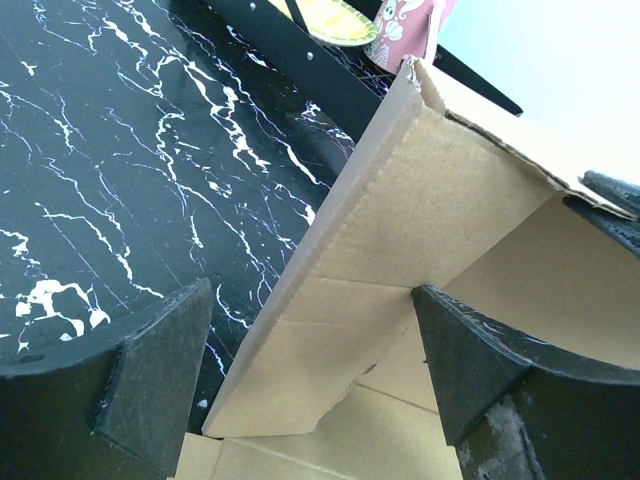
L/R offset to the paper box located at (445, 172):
3.5 centimetres right
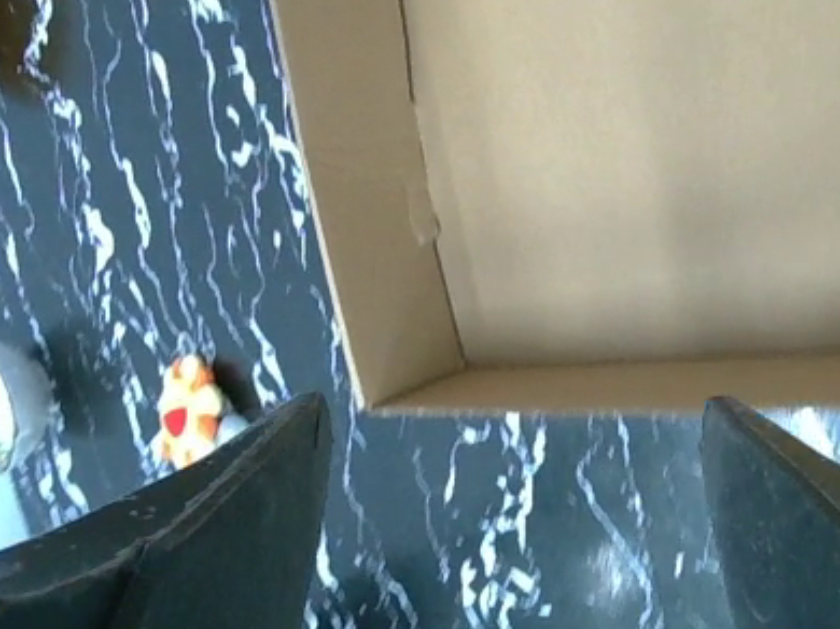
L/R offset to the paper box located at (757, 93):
8.0 centimetres right
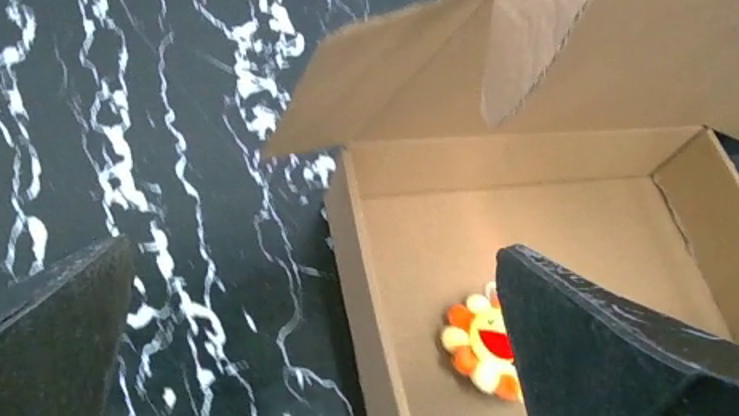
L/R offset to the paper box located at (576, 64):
11.5 centimetres right
